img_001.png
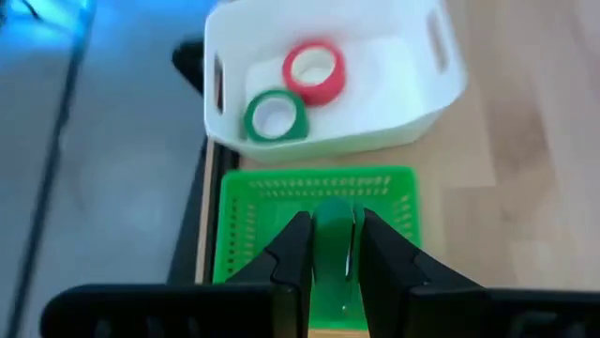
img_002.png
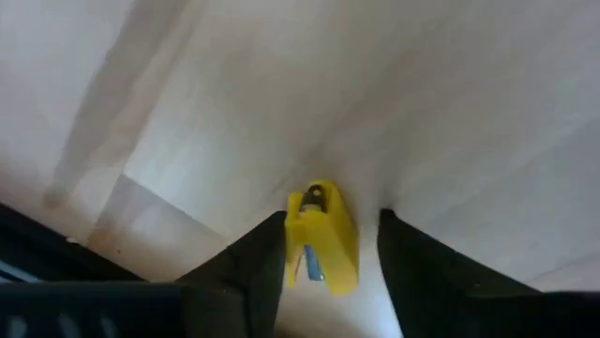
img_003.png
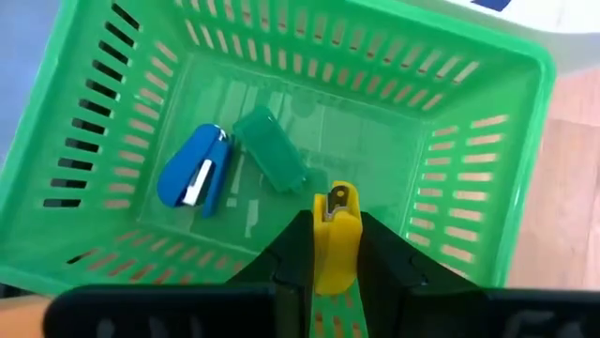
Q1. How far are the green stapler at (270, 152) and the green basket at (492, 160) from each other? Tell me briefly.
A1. I get 83 millimeters.

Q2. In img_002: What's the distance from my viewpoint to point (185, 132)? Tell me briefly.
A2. It's roughly 98 millimeters from the lens.

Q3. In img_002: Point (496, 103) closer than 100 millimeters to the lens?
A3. Yes.

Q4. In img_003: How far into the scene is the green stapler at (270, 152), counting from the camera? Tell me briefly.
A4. Maybe 131 millimeters.

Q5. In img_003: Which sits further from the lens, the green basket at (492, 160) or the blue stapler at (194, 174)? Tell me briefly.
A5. The more distant is the blue stapler.

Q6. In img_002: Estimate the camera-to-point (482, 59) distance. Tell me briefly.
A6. Looks like 74 millimeters.

